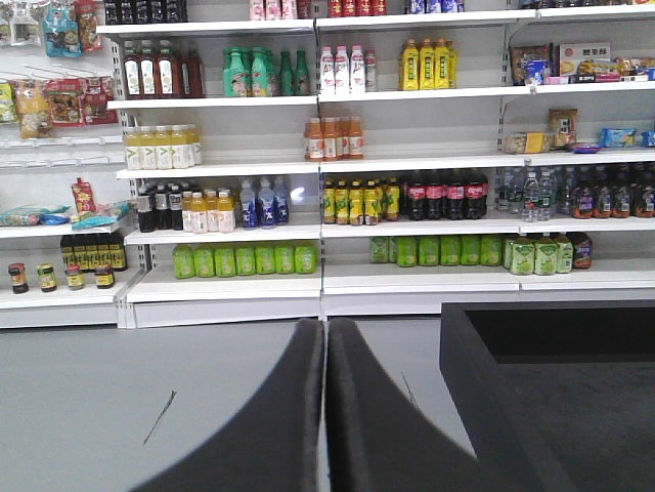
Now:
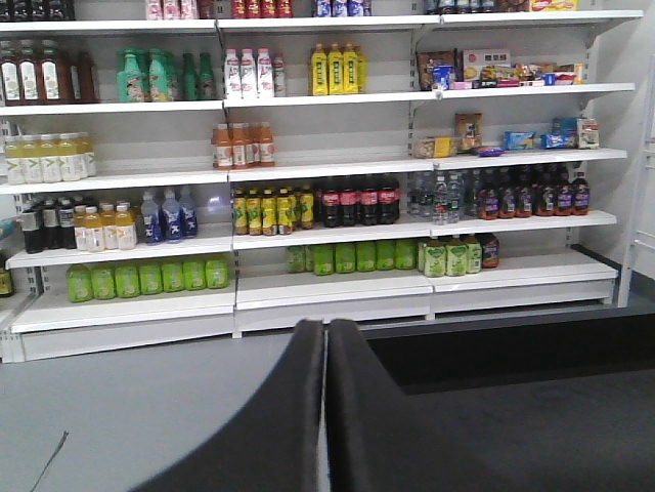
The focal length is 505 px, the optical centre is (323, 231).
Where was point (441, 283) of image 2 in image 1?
[529, 281]
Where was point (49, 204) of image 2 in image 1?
[161, 189]
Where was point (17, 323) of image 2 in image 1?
[131, 294]
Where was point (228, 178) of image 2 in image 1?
[319, 170]
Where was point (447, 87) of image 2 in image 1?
[542, 82]
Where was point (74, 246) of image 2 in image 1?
[180, 227]
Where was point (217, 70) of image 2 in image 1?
[312, 67]
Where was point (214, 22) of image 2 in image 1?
[312, 21]
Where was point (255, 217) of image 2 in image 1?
[343, 208]
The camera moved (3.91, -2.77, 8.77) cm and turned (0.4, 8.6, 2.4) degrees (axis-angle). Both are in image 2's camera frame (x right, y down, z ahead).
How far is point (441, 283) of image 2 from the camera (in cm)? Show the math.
Same point in image 1: (529, 281)
Lens distortion: small
With the camera's turn undone = (529, 281) rotated by (-0.4, -8.6, -2.4) degrees = (447, 275)
Shift in y = 275 - 283 = -8 px, too small to triangulate
Depth ≈ 232.6 cm
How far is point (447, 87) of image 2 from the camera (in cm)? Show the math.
Same point in image 1: (542, 82)
Lens distortion: small
With the camera's turn undone = (542, 82) rotated by (-0.4, -8.6, -2.4) degrees = (451, 86)
Shift in x = 451 - 447 = 4 px, too small to triangulate
Depth ≈ 223.9 cm
